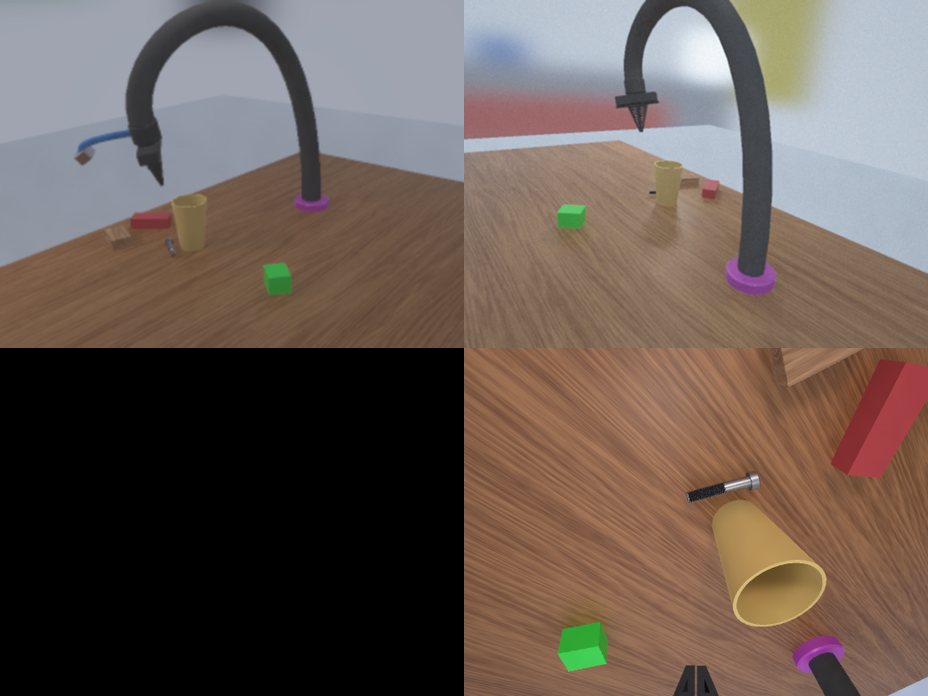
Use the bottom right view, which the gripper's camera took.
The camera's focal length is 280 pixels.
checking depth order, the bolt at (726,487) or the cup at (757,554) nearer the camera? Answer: the cup
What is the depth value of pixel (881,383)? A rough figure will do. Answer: 25 cm
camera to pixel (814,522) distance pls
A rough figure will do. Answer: 35 cm
